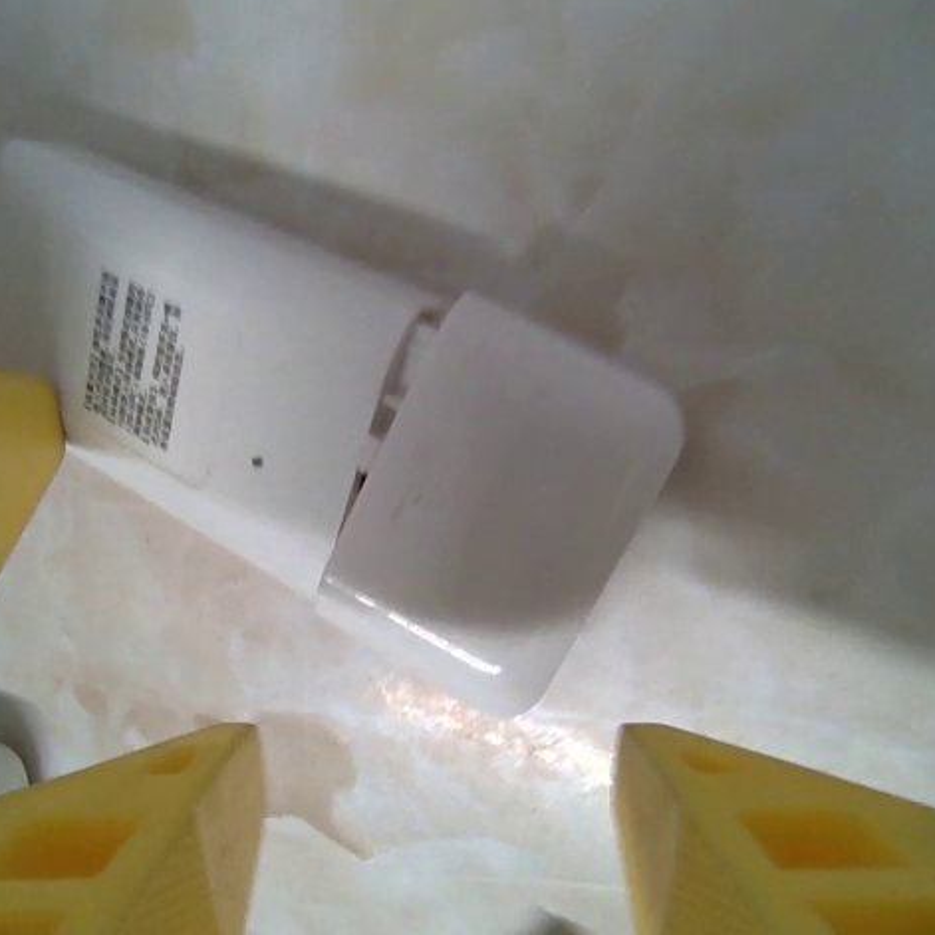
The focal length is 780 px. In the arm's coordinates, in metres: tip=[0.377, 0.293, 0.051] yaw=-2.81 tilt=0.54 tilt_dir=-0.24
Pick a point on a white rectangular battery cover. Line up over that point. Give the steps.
White rectangular battery cover: at (505, 509)
Where the gripper would land: (516, 678)
Error right in the image ≈ -0.002 m
Error up in the image ≈ 0.026 m
Image right, in the arm's axes = (cos(yaw), sin(yaw)) = (cos(-2.81), sin(-2.81)) = (-0.946, -0.326)
Image up, in the arm's axes = (-sin(yaw), cos(yaw)) = (0.326, -0.946)
Move = error right × image right + error up × image up = -0.002 × (-0.946, -0.326) + 0.026 × (0.326, -0.946) = (0.010, -0.024) m
Target = tip + move = (0.377, 0.293) + (0.010, -0.024) = (0.387, 0.269) m
Length of the move = √(0.010² + (-0.024)²) = 0.026 m
Already lined up (within 0.02 m)? 0.026 ≥ 0.02, so no
